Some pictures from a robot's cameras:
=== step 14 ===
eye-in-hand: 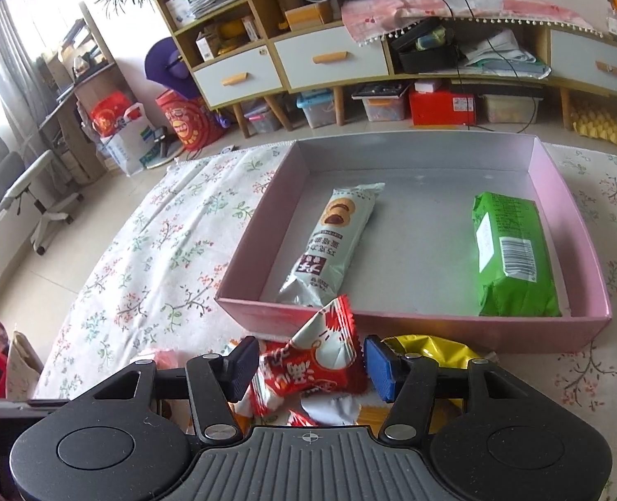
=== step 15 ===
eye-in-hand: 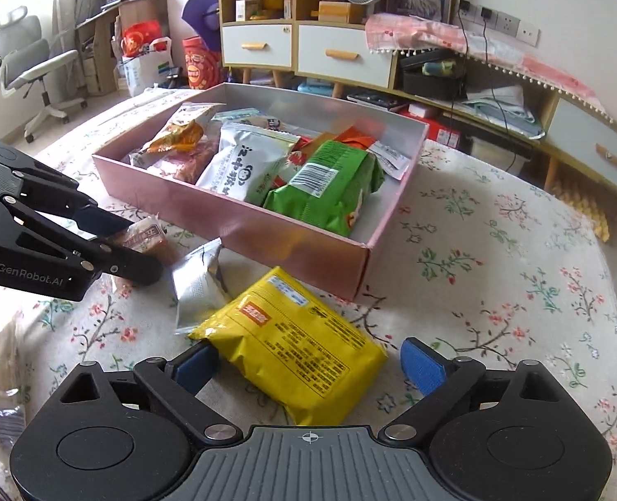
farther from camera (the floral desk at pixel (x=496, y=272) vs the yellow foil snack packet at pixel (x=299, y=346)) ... floral desk
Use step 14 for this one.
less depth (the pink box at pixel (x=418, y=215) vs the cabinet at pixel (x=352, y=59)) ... pink box
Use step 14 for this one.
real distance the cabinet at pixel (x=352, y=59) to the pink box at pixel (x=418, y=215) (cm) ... 85
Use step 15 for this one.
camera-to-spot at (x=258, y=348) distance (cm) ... 11
